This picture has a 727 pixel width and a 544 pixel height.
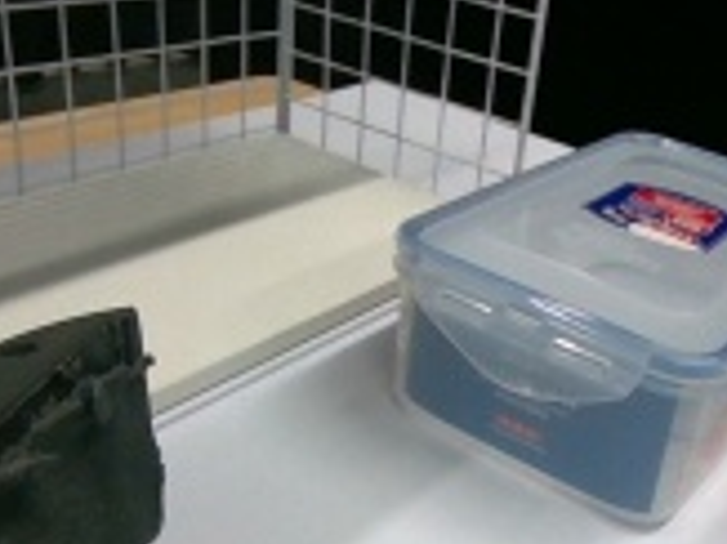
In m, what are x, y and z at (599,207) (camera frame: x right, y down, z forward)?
(0.089, -0.024, 0.355)

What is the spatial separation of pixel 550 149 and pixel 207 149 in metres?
0.222

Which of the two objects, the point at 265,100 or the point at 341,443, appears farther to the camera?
the point at 265,100

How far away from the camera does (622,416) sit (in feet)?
0.916

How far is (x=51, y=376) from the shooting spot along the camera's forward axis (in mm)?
82

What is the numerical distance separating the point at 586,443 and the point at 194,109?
0.393m

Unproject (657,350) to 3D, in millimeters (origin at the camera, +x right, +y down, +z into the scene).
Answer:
(84, 22, 267)

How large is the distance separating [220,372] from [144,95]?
1.036 ft

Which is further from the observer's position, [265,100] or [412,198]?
[265,100]

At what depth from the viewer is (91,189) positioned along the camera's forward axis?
0.466 meters

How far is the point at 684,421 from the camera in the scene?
0.268 metres

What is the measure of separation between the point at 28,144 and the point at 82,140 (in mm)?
26

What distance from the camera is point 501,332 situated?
0.296 meters

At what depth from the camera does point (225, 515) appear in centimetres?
29.8

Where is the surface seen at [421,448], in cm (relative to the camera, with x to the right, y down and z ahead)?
(2.1, 6.1, 33.3)

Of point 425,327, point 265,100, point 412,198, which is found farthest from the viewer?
point 265,100

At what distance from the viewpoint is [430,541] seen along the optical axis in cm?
29.0

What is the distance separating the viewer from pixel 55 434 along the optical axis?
8.0cm

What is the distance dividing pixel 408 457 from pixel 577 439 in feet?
0.201

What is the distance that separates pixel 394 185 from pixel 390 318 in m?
0.115

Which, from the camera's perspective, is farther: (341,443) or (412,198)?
(412,198)

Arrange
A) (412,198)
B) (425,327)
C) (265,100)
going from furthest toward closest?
(265,100), (412,198), (425,327)

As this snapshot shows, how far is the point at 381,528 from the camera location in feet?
0.967
